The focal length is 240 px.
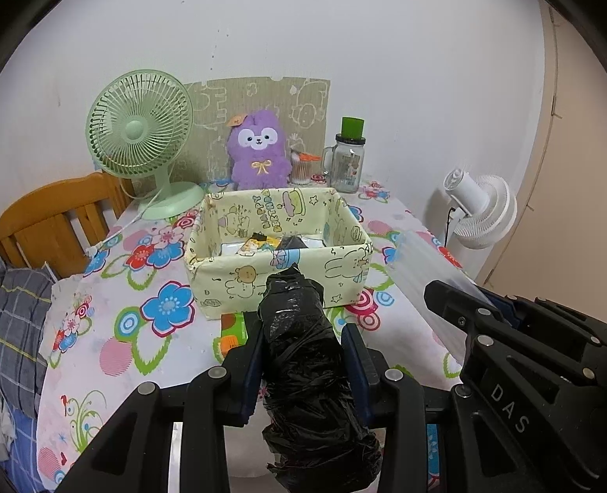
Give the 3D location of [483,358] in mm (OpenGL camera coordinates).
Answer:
(62, -37, -58)

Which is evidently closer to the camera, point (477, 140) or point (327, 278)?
point (327, 278)

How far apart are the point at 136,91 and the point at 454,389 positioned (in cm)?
50.6

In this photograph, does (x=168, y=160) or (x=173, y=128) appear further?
(x=168, y=160)

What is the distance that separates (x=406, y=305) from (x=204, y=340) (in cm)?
26.7

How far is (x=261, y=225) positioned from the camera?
0.365 m

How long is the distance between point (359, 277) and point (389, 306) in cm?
7.8

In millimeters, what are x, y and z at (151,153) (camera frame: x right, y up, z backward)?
(-274, 175, -352)

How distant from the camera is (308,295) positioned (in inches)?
4.54

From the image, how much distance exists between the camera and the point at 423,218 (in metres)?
0.876

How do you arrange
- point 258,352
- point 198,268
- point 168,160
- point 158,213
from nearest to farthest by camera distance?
point 258,352
point 198,268
point 168,160
point 158,213

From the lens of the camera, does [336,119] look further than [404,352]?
Yes

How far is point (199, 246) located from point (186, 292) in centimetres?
9.7

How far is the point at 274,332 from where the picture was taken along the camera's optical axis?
0.100 m

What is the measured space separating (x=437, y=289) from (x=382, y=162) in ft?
2.211

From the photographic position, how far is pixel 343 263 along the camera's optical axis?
0.814ft

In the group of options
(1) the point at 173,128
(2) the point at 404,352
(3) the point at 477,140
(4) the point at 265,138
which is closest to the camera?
(2) the point at 404,352

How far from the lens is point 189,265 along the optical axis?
0.206m

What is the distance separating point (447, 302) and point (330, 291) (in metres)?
0.168

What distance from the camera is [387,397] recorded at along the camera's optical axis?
64mm

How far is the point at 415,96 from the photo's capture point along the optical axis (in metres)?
0.581

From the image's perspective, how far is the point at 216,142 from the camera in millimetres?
565

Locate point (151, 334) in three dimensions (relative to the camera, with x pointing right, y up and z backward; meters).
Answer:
(-0.190, -0.106, -0.243)
